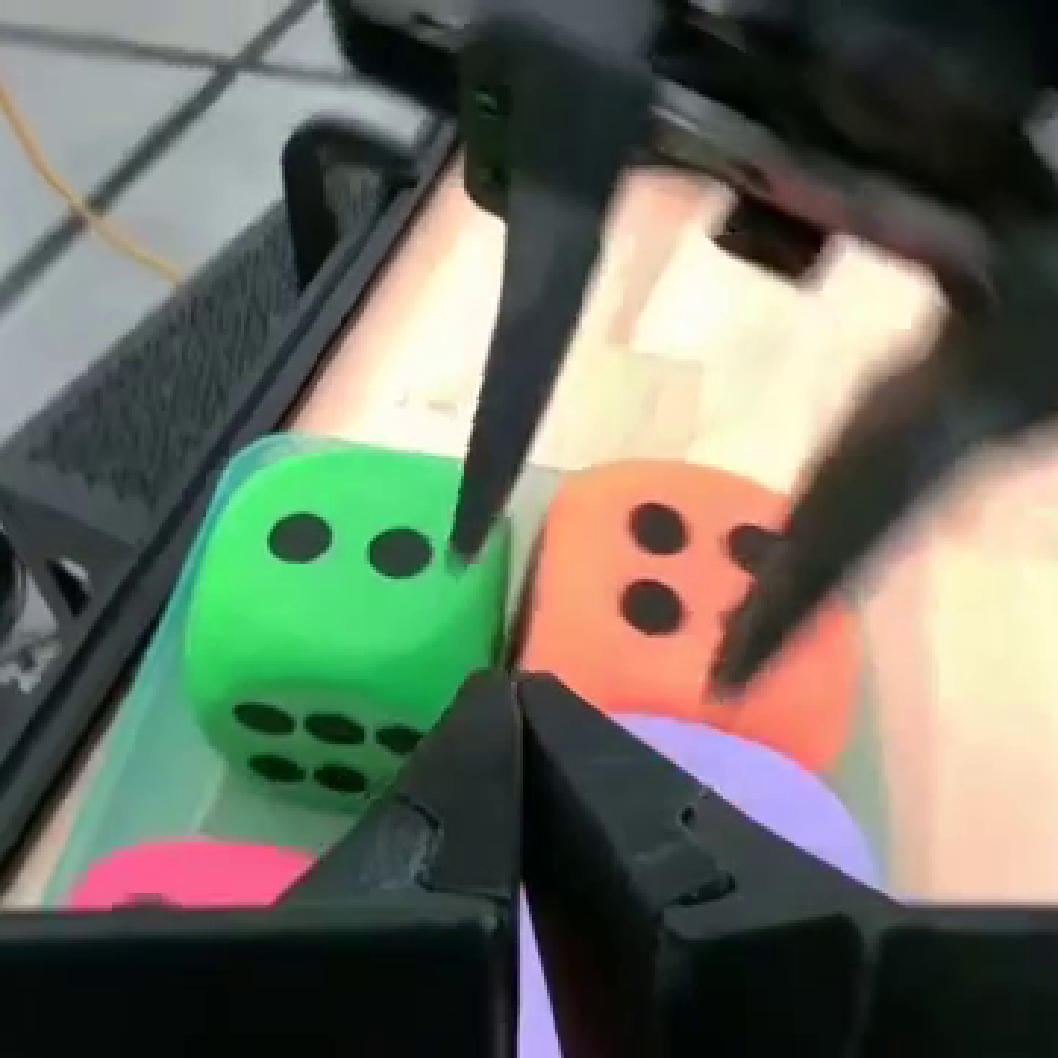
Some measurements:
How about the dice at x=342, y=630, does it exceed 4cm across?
yes
